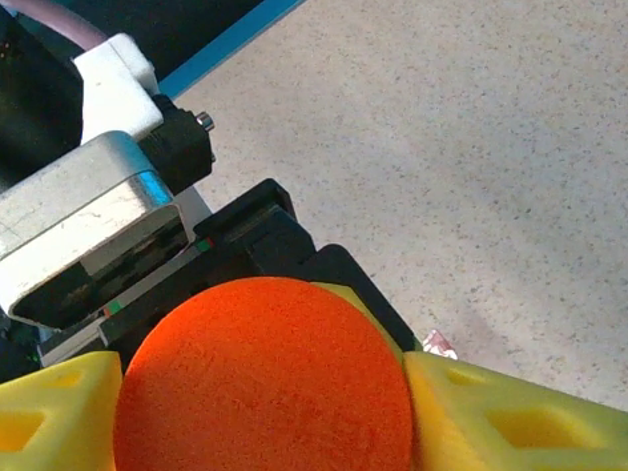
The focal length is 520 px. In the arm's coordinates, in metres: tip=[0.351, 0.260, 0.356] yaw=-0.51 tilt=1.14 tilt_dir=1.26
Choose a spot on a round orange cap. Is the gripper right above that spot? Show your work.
Round orange cap: at (265, 395)
Going straight down, the gripper lands at: (262, 379)
Gap right in the image ≈ 0.004 m
Gap up in the image ≈ -0.005 m
Image right, in the arm's axes = (cos(yaw), sin(yaw)) = (cos(-0.51), sin(-0.51)) = (0.873, -0.488)
Image up, in the arm's axes = (-sin(yaw), cos(yaw)) = (0.488, 0.873)
Move = gap right × image right + gap up × image up = 0.004 × (0.873, -0.488) + (-0.005) × (0.488, 0.873) = (0.001, -0.006) m
Target = tip + move = (0.351, 0.260) + (0.001, -0.006) = (0.352, 0.254) m
Length of the move = √(0.001² + (-0.006)²) = 0.006 m
Lined up (within 0.02 m)? 0.006 < 0.02, so yes
